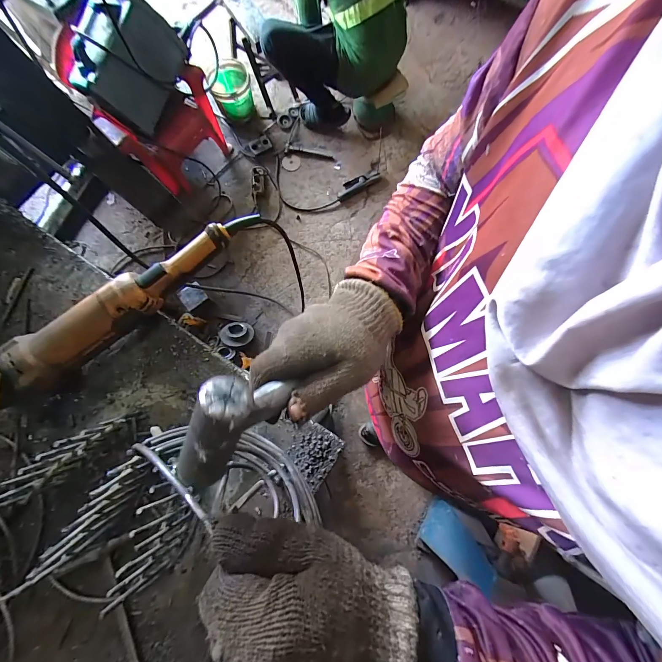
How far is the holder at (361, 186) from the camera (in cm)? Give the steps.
Edges: (337, 198), (380, 173)
Real span ~ 24.1 cm
Span in pixels = sqrt((380 - 337)**2 + (198 - 173)**2) = 50 px
Focal length ~ 300 px
Depth = focal length * real span / span in pixels = 300 * 24.1 / 50 = 144.6 cm
